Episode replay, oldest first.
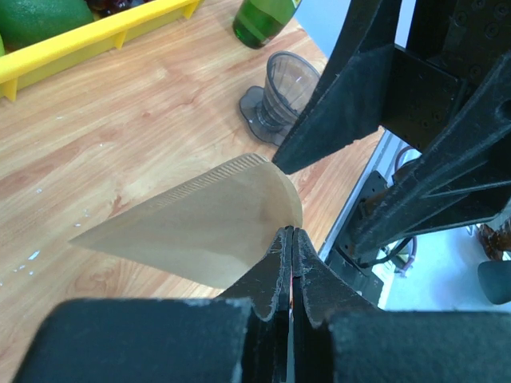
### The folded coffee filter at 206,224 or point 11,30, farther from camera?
Point 11,30.

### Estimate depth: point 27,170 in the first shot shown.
12.0 in.

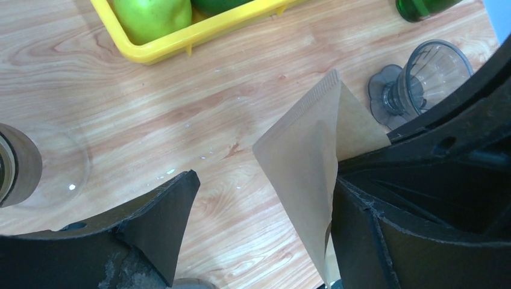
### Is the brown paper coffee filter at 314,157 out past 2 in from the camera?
Yes.

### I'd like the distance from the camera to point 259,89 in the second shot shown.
12.7 in.

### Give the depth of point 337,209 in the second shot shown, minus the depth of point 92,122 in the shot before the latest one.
-9.0 in.

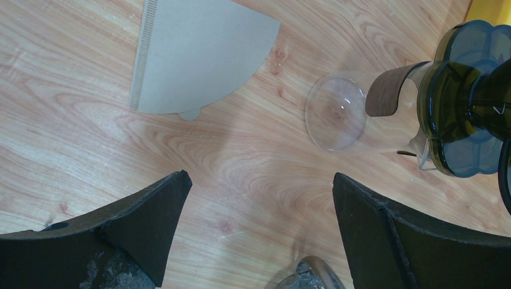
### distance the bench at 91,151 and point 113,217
6.0 in.

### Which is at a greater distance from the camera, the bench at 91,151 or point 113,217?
The bench at 91,151.

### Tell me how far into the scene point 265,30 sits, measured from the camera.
9.7 in.

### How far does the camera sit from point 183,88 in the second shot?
11.7 in.

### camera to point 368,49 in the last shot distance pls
11.5 in.

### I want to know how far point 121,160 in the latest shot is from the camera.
8.3 in.

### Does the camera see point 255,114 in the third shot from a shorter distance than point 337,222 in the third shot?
Yes.

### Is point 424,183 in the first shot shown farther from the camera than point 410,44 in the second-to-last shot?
No.

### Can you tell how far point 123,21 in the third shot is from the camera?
8.0 in.

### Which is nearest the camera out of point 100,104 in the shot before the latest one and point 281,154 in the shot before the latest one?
Point 281,154 in the shot before the latest one.

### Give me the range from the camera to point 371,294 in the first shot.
18.3 in.

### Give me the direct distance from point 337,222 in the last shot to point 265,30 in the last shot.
8.7 in.

